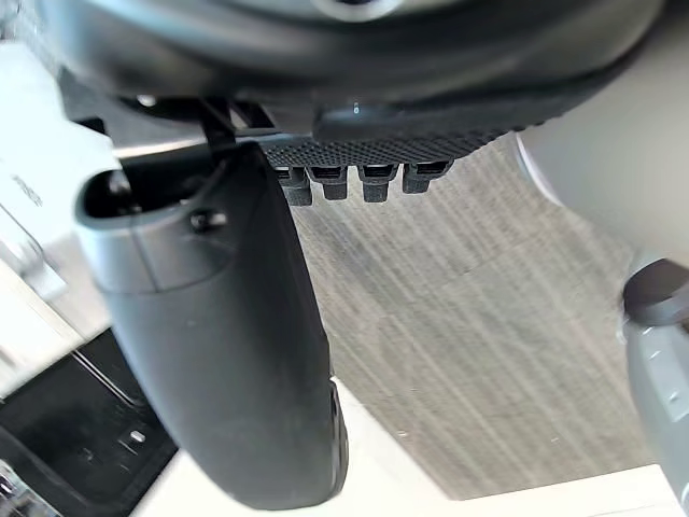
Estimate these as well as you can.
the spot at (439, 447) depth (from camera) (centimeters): 94
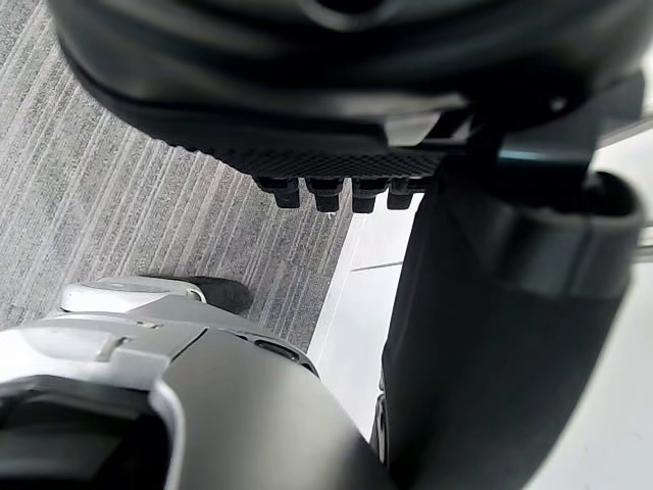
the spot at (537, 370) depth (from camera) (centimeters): 5
